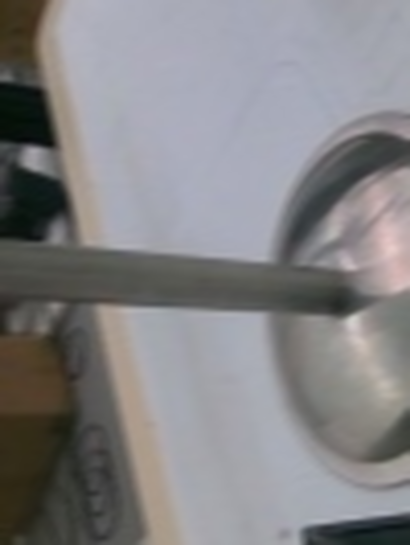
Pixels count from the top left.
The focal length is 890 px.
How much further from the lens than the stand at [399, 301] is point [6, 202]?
Subtracting the depth of the stand at [399, 301] from that of point [6, 202] gives 2.240 m.
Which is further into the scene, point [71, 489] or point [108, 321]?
Of point [71, 489] and point [108, 321], the one sitting further away is point [71, 489].
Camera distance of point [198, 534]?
From the look of it, point [198, 534] is 0.478 m from the camera.
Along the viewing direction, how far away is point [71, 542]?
The distance between the camera and point [71, 542] comes out to 2.369 m.
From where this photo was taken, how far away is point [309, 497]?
Along the camera's viewing axis, point [309, 497] is 0.393 m out.
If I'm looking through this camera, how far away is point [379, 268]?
The distance between the lens and point [379, 268] is 0.347 m.
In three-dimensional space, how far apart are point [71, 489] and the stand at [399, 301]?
In the real scene, point [71, 489] and the stand at [399, 301] are separated by 2.178 m, point to point.
